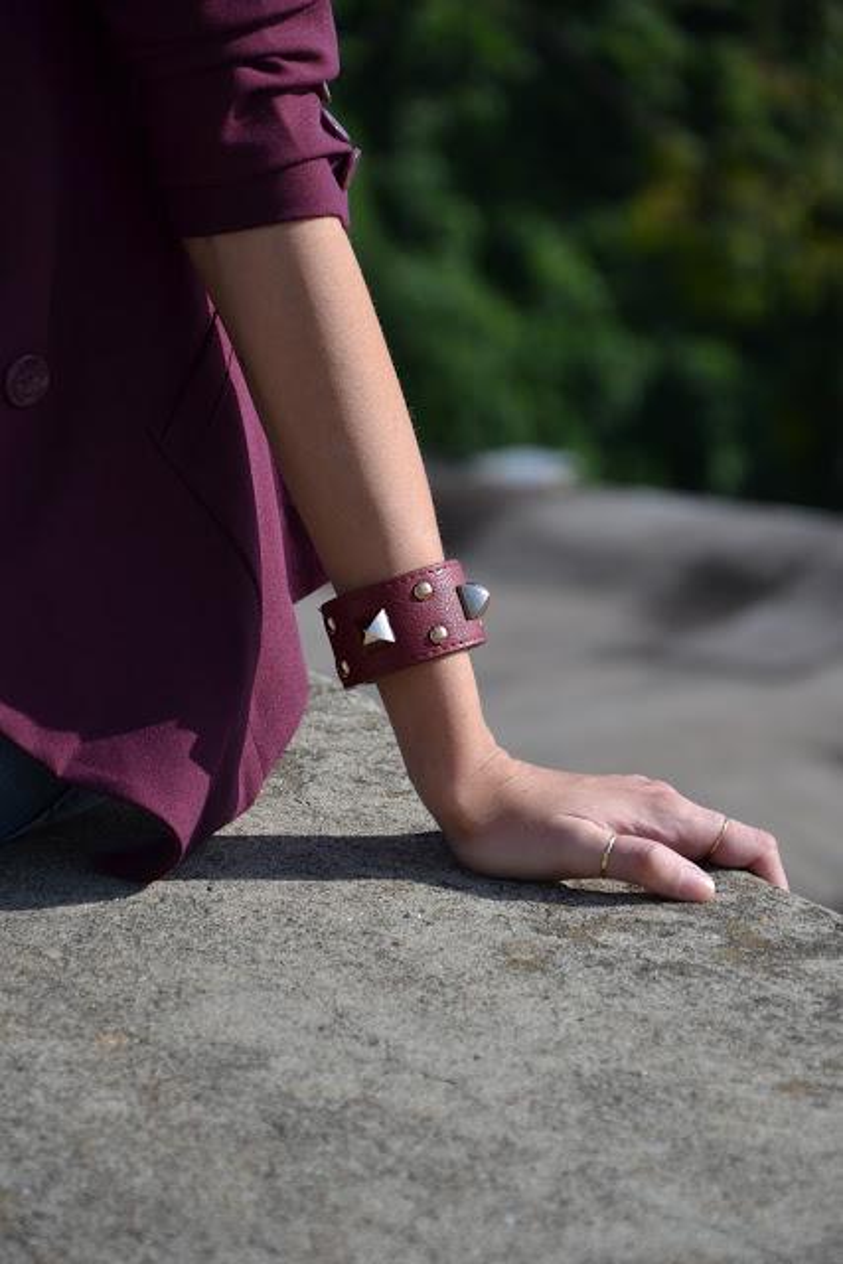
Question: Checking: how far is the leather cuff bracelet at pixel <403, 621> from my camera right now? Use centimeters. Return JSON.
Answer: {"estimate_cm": 135.0}

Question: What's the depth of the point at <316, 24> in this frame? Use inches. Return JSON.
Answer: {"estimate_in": 51.8}

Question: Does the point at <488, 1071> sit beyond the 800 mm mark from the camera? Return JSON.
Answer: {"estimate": true}

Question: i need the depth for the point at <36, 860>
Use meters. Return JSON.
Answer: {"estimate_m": 1.397}

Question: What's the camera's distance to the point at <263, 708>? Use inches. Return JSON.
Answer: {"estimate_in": 56.1}

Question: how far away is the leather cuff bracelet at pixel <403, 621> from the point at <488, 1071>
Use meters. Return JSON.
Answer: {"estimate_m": 0.214}

